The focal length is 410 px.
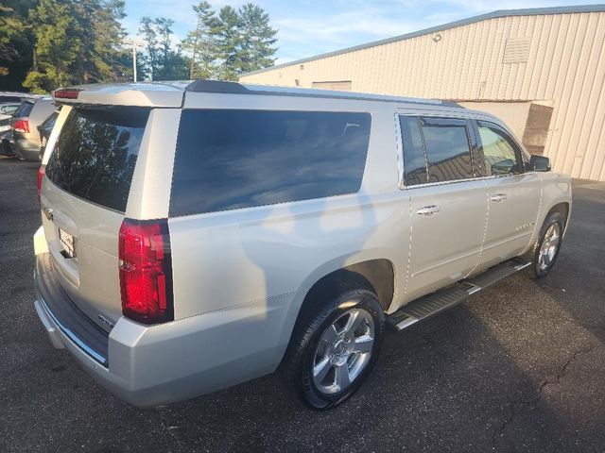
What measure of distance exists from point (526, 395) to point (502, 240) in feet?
4.98

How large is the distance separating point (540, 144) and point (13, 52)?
38129mm

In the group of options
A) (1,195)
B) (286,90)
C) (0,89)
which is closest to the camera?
(286,90)

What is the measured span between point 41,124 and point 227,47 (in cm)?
5839

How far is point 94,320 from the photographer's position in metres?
2.13

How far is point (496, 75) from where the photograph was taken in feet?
48.8

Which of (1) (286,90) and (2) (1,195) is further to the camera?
(2) (1,195)

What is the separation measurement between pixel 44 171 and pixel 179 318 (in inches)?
68.9

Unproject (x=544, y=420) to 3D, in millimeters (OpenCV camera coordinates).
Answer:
(1534, 1229, 2582)

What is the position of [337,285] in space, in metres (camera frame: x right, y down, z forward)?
(0.22, 0.36, 2.48)

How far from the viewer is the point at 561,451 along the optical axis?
7.71 ft

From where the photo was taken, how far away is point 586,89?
13.1 meters

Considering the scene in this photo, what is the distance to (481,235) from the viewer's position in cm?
350

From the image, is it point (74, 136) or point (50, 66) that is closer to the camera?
point (74, 136)

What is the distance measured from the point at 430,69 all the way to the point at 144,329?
17.7 m

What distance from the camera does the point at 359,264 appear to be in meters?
2.61

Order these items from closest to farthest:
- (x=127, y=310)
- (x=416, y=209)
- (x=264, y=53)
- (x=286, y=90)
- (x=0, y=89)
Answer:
(x=127, y=310), (x=286, y=90), (x=416, y=209), (x=0, y=89), (x=264, y=53)

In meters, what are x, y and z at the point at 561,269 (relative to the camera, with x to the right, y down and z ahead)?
(3.43, 0.57, 5.40)

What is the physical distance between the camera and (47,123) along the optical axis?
9.09 m

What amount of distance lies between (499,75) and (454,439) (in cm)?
1546

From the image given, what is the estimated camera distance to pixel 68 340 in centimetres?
214

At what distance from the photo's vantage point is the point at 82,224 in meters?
2.03

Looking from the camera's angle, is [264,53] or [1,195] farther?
[264,53]
